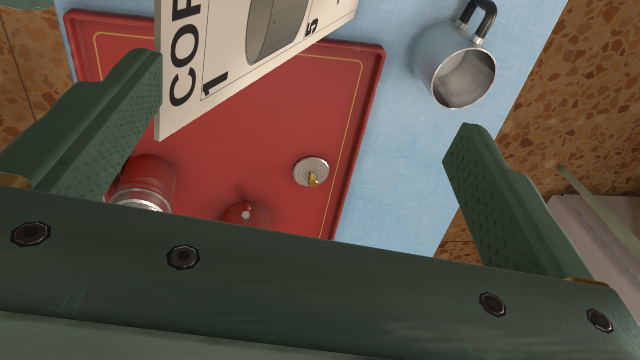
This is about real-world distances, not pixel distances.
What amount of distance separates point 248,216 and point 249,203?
0.236 ft

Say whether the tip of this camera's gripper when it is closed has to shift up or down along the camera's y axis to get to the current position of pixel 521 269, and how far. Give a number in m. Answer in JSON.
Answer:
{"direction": "down", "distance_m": 0.049}

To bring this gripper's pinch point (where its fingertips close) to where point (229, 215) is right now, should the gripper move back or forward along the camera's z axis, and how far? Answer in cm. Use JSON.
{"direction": "forward", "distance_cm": 39.8}

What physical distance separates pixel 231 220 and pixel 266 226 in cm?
4.8

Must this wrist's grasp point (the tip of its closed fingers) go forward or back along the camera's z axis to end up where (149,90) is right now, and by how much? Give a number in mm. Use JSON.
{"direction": "back", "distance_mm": 22}

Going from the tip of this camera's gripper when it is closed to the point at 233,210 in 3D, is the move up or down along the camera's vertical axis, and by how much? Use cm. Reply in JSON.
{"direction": "down", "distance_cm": 6.8}

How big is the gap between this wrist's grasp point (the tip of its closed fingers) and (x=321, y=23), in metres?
0.206

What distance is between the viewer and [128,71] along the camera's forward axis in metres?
0.120

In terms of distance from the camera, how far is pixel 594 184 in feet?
6.180

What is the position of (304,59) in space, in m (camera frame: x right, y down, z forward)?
(-0.017, -0.133, 0.440)

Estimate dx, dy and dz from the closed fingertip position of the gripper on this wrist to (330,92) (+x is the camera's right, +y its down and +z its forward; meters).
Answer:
(0.014, -0.078, 0.321)

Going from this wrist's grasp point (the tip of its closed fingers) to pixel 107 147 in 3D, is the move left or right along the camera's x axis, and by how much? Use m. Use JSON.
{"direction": "left", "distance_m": 0.053}

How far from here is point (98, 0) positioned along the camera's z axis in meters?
0.381

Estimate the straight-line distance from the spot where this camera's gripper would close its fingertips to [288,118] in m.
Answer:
0.342

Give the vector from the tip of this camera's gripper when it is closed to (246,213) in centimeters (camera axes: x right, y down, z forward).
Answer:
(-8.8, 6.6, 33.8)

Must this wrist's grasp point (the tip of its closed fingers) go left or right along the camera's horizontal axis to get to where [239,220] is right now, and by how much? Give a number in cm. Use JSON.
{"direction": "left", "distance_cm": 10.6}

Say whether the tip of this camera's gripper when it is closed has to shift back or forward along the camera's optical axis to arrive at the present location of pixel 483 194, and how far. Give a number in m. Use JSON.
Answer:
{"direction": "back", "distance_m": 0.021}

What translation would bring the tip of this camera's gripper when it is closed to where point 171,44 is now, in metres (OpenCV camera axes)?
(-0.058, -0.029, 0.011)

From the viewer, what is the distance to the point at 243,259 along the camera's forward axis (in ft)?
0.201

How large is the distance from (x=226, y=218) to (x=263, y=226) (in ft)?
0.176
